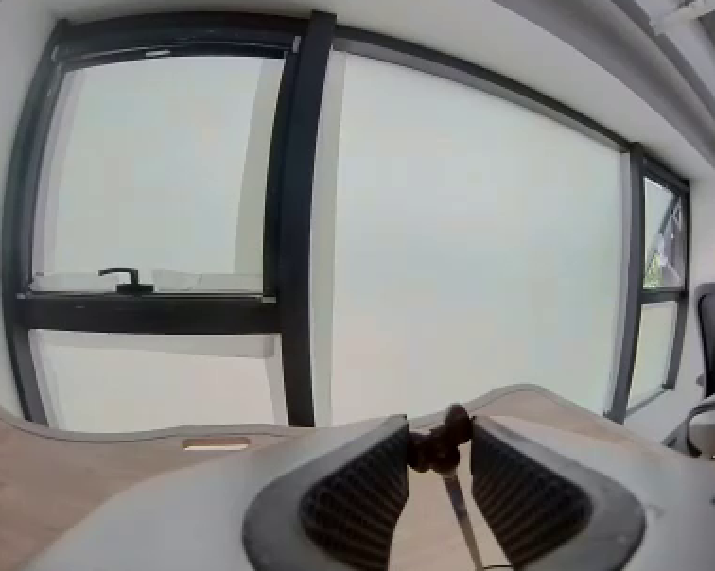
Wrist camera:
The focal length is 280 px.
straight-line distance the spot at (627,494) to the spot at (640,312) (inches) = 72.4
measured depth of the spot at (470,227) (inches) = 37.4
further back: the spot at (362,445) or the spot at (640,312) = spot at (640,312)
